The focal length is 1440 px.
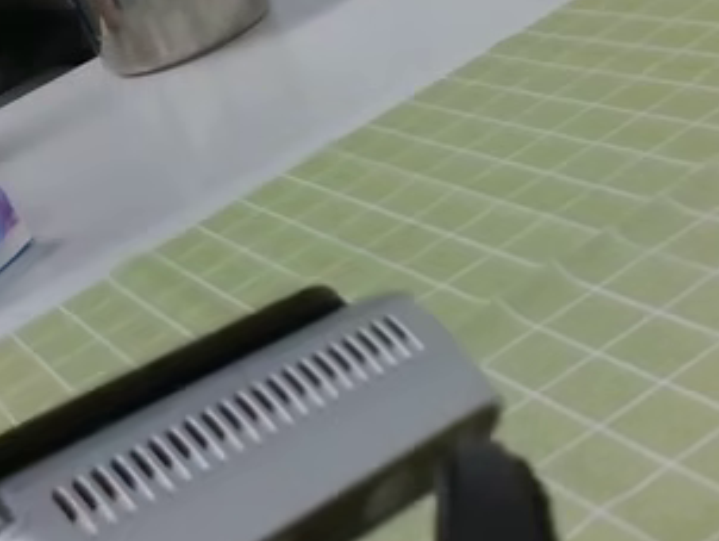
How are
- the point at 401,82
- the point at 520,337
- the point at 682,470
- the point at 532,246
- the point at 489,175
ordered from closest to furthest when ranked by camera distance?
the point at 682,470, the point at 520,337, the point at 532,246, the point at 489,175, the point at 401,82

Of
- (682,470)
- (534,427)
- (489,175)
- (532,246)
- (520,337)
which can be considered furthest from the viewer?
(489,175)

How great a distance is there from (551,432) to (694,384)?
6.5 centimetres

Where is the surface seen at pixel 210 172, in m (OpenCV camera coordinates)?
(-0.113, -0.075, 1.098)

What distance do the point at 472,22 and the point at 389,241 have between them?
37.0cm

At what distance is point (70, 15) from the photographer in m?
1.754

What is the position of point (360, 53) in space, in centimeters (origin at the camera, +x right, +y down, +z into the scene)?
(0.1, -18.4, 122.8)

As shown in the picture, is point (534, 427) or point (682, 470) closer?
point (682, 470)

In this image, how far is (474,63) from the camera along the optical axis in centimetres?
110.7

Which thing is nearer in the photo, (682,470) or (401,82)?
(682,470)

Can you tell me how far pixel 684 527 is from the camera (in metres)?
0.577

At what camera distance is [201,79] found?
1318 mm

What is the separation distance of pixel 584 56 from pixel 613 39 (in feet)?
0.088

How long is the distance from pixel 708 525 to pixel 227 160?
24.04 inches

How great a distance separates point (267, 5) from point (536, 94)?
51.5 cm

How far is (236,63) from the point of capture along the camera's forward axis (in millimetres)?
1324

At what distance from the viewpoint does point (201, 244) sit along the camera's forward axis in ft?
3.215

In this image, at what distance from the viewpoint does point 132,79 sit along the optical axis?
1.399m

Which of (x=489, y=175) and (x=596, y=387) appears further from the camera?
(x=489, y=175)

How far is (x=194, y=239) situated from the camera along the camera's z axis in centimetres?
99.4

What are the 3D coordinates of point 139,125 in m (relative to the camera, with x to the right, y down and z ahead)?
(-0.195, -0.129, 1.267)

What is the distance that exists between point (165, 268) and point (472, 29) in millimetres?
361

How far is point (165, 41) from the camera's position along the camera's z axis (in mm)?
1393
